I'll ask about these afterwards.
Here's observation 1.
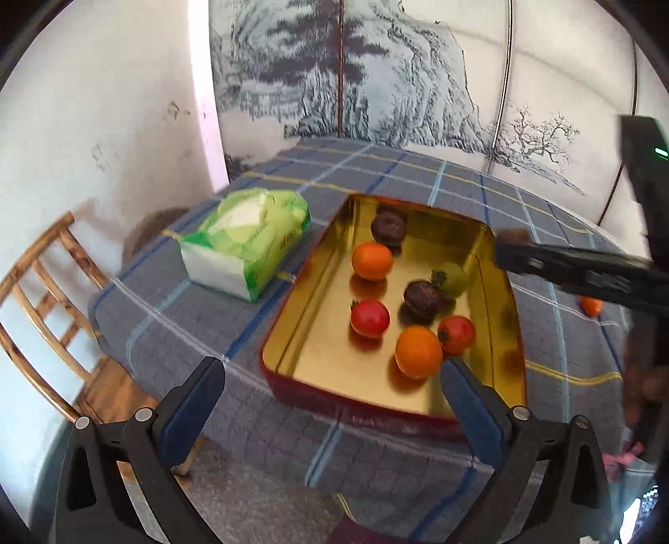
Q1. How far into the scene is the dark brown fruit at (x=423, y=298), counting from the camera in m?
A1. The dark brown fruit at (x=423, y=298) sits about 0.212 metres away.

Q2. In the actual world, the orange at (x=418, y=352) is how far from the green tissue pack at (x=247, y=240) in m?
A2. 0.165 metres or so.

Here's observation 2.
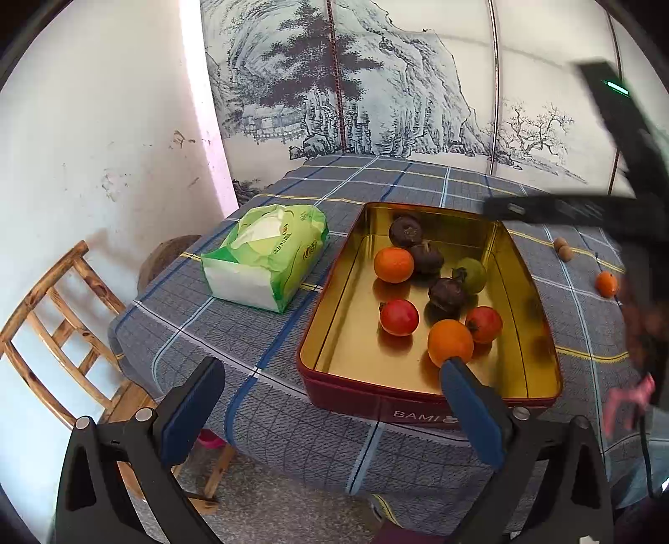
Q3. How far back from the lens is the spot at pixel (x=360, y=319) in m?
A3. 0.226 metres from the camera.

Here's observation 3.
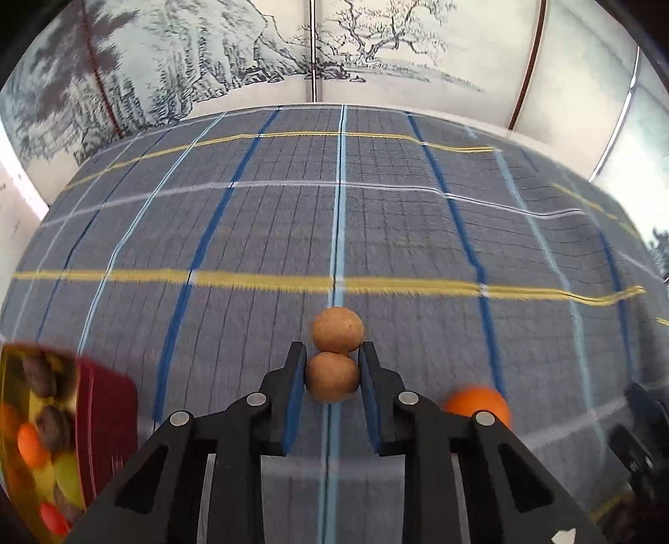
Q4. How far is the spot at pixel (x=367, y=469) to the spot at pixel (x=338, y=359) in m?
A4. They're about 0.062 metres apart.

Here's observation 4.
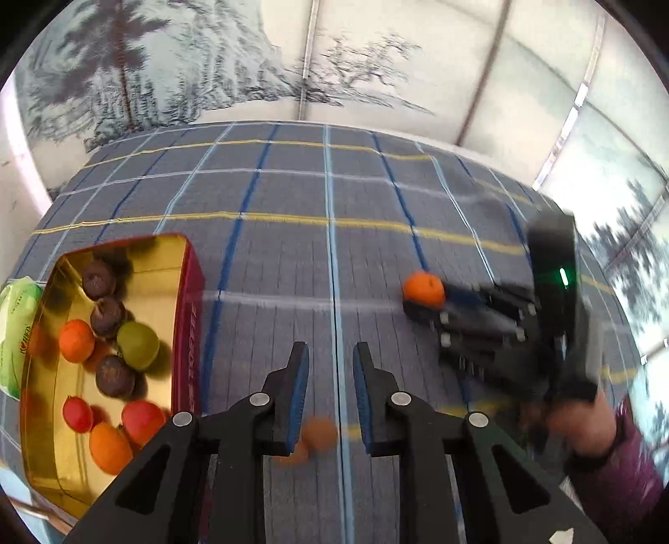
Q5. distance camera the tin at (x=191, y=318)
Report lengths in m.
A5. I'd say 0.169 metres.

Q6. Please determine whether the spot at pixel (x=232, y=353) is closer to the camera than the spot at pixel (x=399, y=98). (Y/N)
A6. Y.

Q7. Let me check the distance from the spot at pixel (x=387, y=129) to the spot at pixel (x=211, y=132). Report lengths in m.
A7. Just about 0.474 metres.

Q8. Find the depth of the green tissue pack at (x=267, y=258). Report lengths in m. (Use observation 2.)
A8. I'd estimate 0.219 metres.

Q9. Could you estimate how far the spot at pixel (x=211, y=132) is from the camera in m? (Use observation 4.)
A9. I'd say 0.420 metres.

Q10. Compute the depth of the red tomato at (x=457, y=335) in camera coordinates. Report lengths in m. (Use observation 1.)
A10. I'd say 0.182 metres.

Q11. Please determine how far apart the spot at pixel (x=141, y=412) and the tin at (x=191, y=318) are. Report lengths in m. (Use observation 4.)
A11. Straight line: 0.081 metres.

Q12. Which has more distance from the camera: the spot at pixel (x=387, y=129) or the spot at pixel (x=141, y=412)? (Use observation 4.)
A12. The spot at pixel (x=387, y=129).

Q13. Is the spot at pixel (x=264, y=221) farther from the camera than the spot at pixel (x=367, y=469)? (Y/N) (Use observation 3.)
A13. Y.

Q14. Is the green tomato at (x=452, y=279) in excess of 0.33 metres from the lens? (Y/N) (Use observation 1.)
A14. N.

